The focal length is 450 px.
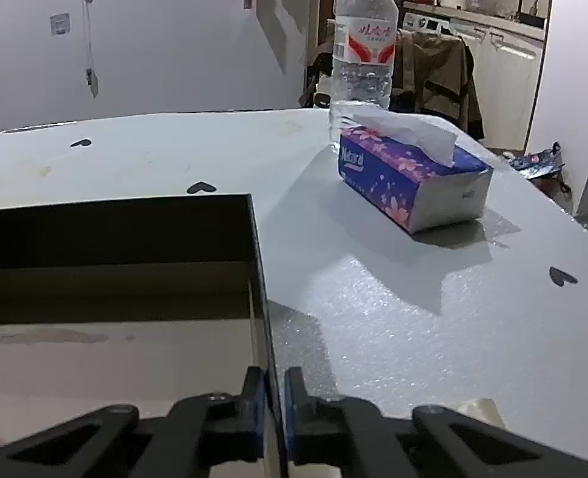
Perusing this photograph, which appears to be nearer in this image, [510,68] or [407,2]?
[510,68]

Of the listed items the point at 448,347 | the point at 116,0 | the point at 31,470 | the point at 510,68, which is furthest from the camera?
the point at 510,68

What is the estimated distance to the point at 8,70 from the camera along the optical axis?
1010 mm

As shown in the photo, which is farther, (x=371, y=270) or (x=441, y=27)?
(x=441, y=27)

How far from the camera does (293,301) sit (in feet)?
0.907

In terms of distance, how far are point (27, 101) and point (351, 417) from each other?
130.9 cm

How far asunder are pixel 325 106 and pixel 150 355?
1008 mm

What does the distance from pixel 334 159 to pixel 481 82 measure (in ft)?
6.356

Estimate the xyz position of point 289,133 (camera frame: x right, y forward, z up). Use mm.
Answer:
(-5, 552, 131)

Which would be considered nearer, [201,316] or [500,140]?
[201,316]

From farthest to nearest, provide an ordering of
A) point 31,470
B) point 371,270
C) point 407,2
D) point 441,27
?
point 407,2 > point 441,27 > point 371,270 > point 31,470

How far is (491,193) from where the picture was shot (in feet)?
1.426

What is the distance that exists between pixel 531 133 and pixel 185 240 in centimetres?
185.9

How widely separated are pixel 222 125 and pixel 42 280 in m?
0.360

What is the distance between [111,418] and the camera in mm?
75

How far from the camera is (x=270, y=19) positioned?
3.537 ft

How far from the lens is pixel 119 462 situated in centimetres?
6.8

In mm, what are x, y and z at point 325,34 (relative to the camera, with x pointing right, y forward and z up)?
(82, 1068, 520)

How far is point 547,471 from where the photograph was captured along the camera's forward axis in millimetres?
56

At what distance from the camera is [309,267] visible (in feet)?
1.014

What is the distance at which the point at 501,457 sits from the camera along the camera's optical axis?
6.6 cm

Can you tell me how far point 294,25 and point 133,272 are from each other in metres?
1.021

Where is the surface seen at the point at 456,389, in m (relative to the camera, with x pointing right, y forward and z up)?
(0.086, 0.219, -0.078)
